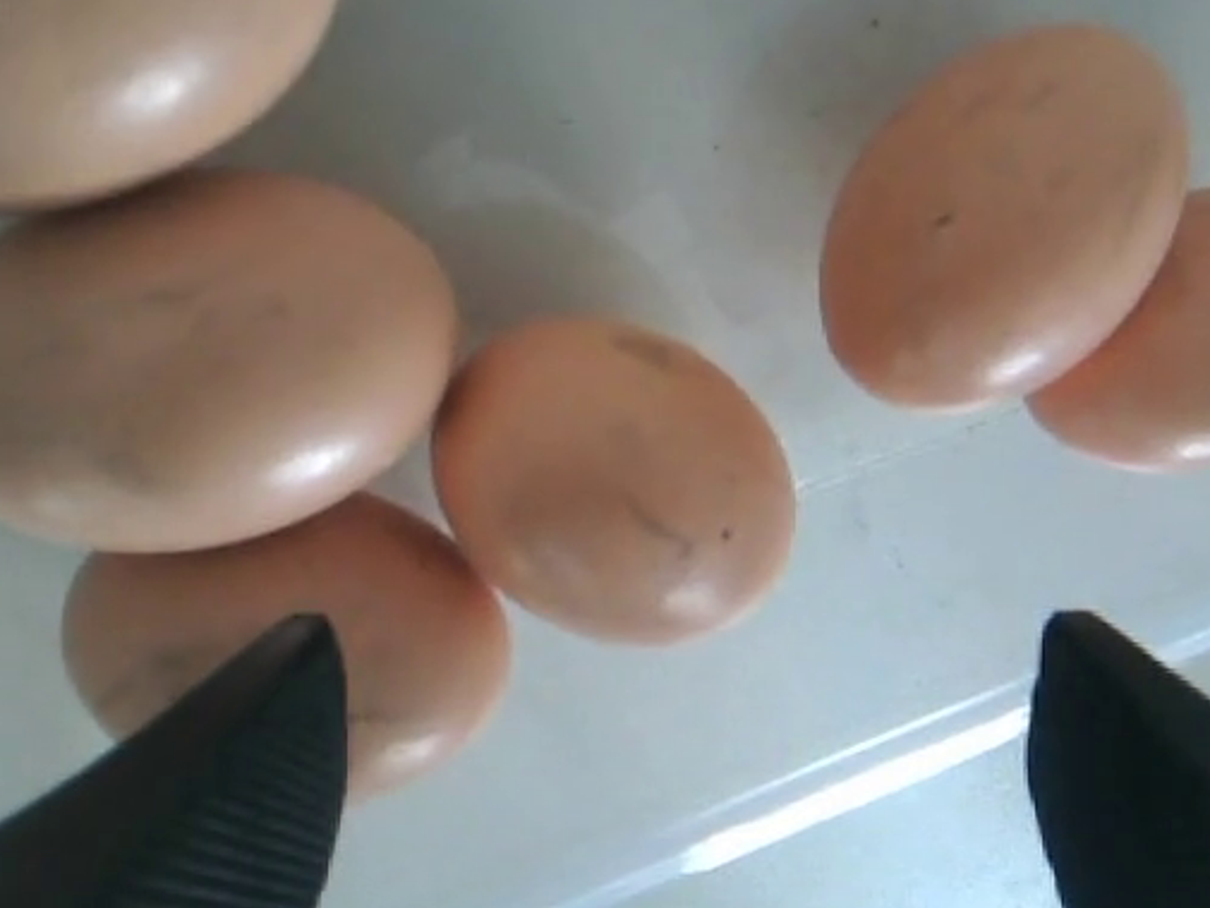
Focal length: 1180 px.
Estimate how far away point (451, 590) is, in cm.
16.2
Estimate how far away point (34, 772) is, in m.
0.187
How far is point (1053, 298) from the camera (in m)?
0.152
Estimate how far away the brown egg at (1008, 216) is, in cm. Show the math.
Real span ≈ 5.8 cm
Opposite edges: (851, 374), (1161, 64)
Apparent span = √((1161 - 851)² + (374 - 64)²) = 438 px
Depth = focal length × real span / apparent span = 1180 × 5.8 / 438 = 15.6 cm
